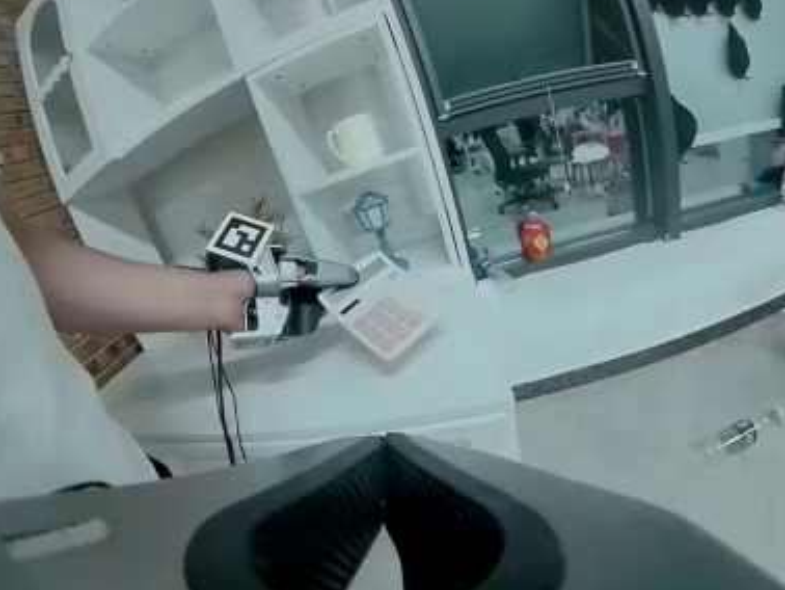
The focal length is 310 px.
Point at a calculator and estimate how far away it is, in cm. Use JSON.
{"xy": [385, 310], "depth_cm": 40.2}
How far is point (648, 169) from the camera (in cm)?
109.3
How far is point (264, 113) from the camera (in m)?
0.543
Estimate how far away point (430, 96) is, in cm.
106.7
